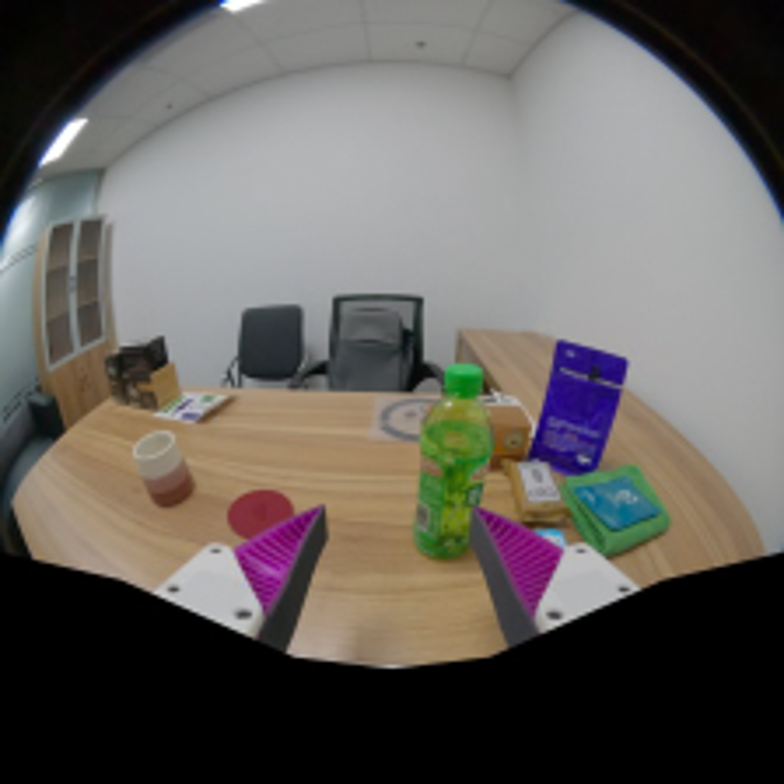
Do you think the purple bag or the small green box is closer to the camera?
the small green box
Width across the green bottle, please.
roughly 2.2 in
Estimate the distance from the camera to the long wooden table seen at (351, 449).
roughly 19.0 in
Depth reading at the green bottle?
roughly 9.4 in
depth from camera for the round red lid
roughly 13.3 in
